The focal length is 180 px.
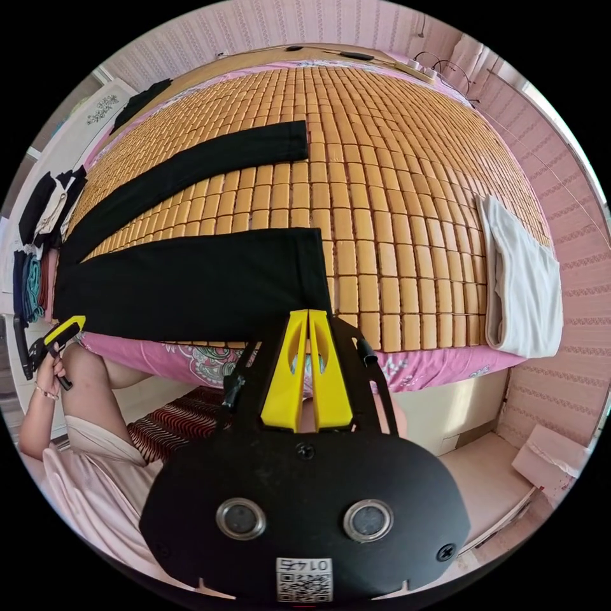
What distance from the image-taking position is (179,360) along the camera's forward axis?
0.20 meters

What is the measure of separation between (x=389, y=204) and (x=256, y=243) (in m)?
0.17

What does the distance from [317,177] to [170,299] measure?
0.24 metres

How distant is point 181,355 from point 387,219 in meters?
0.31

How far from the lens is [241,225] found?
190mm

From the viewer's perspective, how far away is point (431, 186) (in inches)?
7.07

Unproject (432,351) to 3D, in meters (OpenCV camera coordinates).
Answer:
(0.146, 0.044, 0.174)

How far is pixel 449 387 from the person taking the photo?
707 millimetres

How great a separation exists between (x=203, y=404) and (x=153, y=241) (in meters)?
0.49

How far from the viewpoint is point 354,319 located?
0.18 m

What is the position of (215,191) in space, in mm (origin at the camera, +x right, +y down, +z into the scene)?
(-127, -168, 195)

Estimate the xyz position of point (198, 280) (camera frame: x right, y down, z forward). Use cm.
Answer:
(-12.7, -3.7, 18.6)

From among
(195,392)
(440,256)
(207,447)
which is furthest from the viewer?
(195,392)

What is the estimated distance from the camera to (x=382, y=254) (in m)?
0.18

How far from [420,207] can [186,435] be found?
0.62 metres

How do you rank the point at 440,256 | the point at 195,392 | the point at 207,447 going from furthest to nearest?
the point at 195,392
the point at 440,256
the point at 207,447

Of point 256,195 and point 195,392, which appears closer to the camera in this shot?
point 256,195

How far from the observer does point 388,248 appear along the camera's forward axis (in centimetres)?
18.2

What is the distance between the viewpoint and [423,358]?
176mm

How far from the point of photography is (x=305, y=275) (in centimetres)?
18.0

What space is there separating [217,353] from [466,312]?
1.022ft

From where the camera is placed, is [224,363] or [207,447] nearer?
[207,447]
